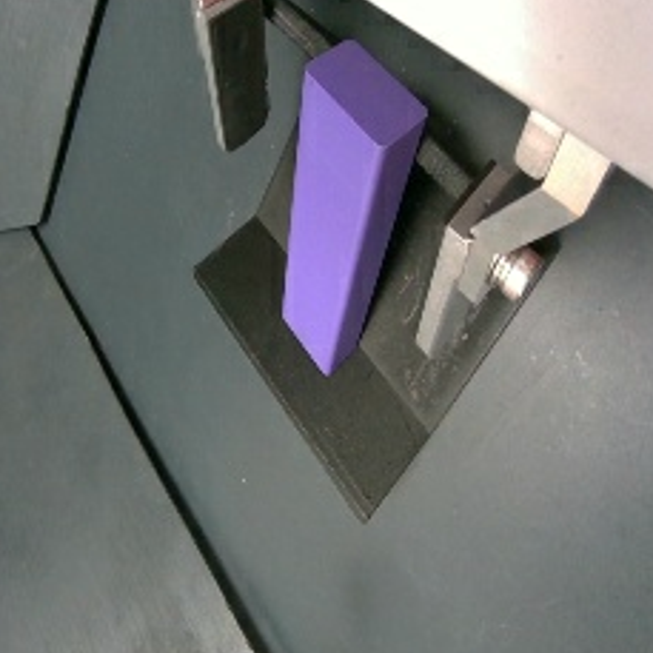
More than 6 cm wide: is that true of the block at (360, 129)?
No.
